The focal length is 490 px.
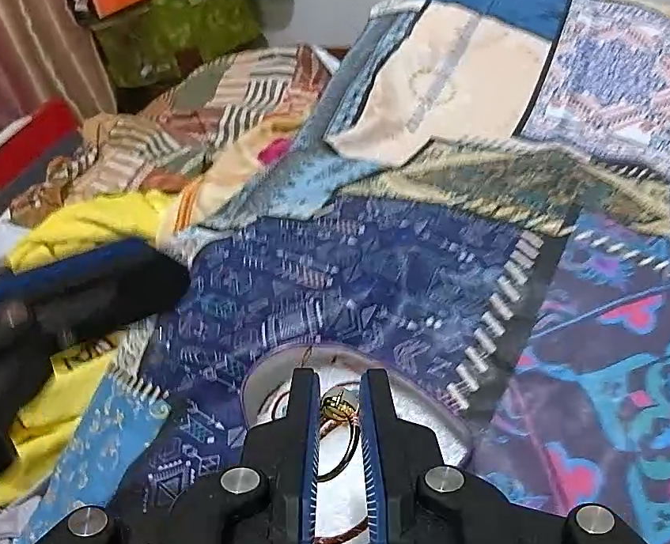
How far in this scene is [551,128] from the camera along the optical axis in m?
0.45

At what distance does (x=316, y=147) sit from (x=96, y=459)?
0.31 m

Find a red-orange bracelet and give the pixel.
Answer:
(346, 539)

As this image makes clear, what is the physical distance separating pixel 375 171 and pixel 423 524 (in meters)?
0.34

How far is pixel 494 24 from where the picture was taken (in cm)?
52.7

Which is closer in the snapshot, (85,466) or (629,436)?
(629,436)

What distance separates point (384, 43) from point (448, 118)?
0.14m

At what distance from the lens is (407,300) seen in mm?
246

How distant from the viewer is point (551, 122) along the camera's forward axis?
45.6cm

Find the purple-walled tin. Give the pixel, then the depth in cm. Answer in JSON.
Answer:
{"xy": [267, 381], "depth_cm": 21.0}

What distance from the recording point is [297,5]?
5.010 feet

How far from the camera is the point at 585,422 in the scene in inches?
7.23

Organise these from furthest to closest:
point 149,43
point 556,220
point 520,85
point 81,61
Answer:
point 81,61 → point 149,43 → point 520,85 → point 556,220

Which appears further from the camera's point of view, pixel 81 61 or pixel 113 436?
pixel 81 61

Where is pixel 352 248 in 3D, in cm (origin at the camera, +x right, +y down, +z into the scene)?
(1.0, -1.3, 27.5)

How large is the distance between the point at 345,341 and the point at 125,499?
0.14 meters

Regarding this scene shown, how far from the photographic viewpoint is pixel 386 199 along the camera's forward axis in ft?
1.00

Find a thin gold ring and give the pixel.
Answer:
(338, 428)

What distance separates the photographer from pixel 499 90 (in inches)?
19.34

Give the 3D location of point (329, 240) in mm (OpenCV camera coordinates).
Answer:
(-3, -18, 283)
